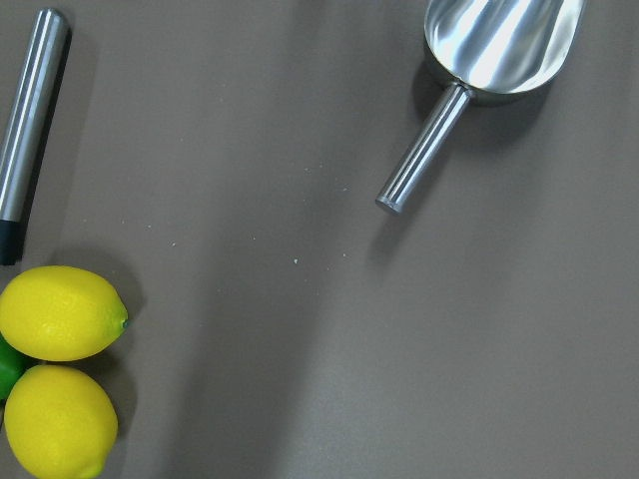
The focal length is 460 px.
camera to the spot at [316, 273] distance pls 35.0 cm
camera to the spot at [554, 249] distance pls 33.3 cm
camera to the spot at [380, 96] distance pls 35.1 cm
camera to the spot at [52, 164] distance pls 37.6 cm
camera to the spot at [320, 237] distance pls 35.1 cm
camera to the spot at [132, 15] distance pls 37.5 cm
